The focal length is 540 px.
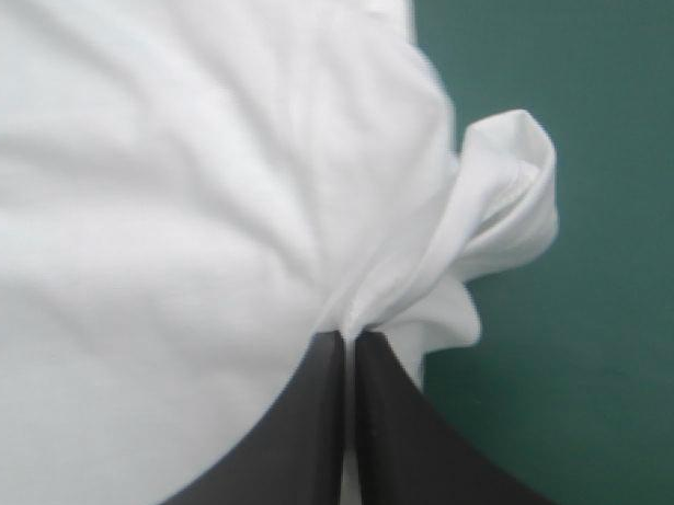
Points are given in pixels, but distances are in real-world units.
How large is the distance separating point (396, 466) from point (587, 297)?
153 mm

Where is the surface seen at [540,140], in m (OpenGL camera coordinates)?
(0.077, 0.042, -0.203)

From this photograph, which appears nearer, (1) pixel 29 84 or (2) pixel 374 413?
(2) pixel 374 413

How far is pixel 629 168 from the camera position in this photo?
20.1cm

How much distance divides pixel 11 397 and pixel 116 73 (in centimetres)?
13.4

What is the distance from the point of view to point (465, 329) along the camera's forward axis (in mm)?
196

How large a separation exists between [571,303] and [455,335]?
0.044 m

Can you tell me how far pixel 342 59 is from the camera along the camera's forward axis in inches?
8.74

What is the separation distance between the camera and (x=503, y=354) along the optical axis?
0.200 metres

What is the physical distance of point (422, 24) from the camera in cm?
21.2

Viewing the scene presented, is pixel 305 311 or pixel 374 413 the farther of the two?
pixel 305 311

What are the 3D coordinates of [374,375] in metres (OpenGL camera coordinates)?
(0.007, -0.022, -0.098)

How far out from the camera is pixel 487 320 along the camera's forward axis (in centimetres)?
20.1

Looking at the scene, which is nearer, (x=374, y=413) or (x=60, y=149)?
(x=374, y=413)

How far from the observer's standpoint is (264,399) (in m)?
0.204

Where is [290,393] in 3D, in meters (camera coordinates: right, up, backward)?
(-0.008, -0.024, -0.092)

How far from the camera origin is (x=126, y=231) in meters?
0.215

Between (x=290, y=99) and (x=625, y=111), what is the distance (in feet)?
0.424

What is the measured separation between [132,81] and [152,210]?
0.056m

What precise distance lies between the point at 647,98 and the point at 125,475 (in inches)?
9.40

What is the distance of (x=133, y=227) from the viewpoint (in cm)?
21.6
